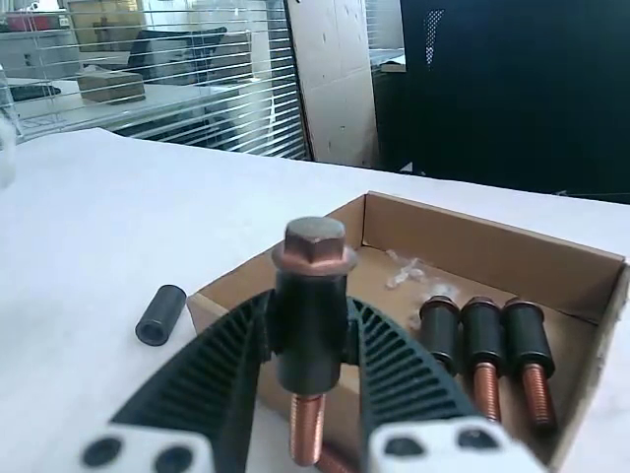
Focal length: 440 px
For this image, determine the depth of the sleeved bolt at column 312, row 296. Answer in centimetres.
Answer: 10.6
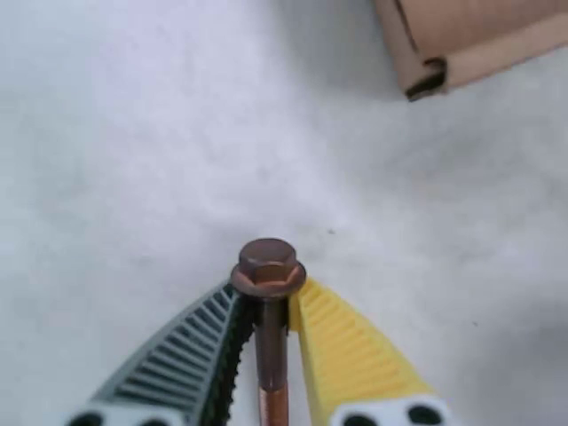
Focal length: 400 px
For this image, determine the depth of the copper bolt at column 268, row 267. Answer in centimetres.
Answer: 11.2
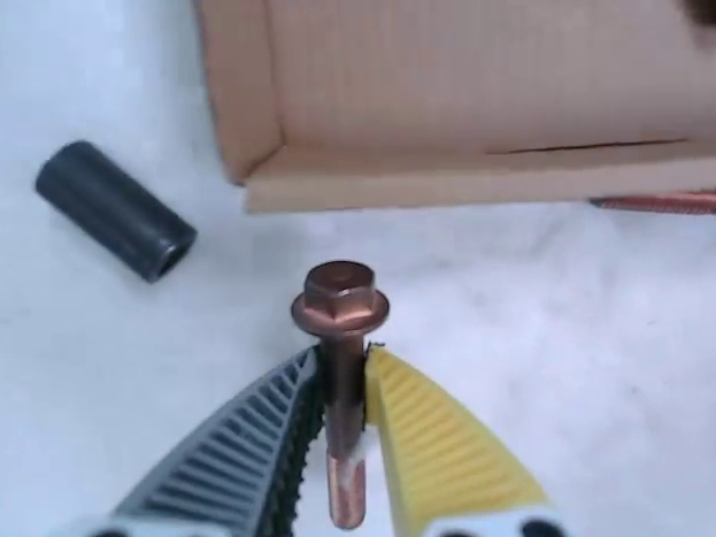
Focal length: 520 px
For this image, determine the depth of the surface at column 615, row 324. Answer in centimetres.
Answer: 15.4
